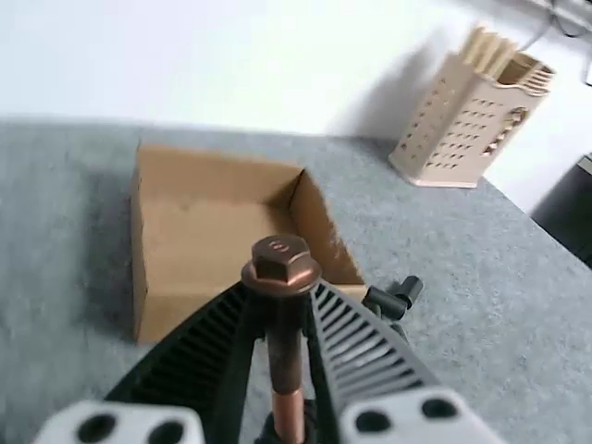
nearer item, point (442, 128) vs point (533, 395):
point (533, 395)
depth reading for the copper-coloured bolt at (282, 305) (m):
0.11
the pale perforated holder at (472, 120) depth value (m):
0.52
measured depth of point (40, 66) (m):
0.37
